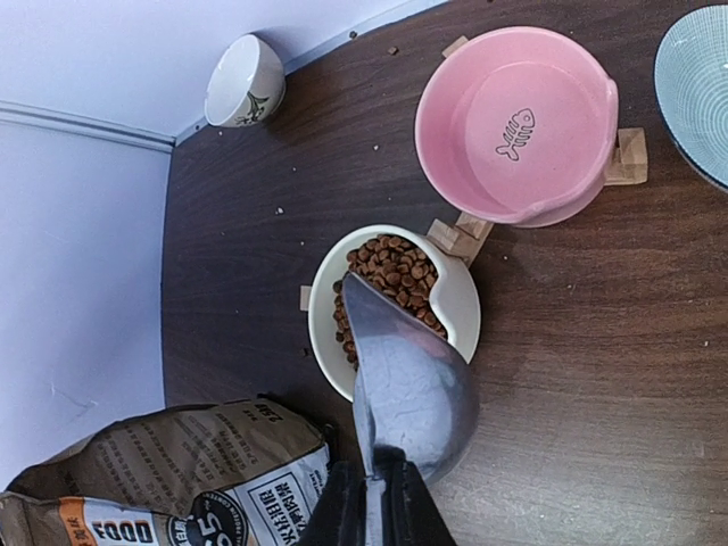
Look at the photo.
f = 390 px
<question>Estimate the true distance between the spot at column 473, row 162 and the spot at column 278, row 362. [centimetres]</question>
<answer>About 28.9 centimetres, straight-line.</answer>
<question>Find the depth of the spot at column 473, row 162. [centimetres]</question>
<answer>I'd say 24.5 centimetres.</answer>
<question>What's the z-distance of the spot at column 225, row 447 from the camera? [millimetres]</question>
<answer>Estimated at 290 millimetres.</answer>
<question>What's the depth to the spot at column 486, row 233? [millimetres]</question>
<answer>Somewhere near 262 millimetres.</answer>
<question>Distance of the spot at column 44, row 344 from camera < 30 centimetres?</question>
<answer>No</answer>
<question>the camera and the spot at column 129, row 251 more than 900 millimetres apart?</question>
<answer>No</answer>
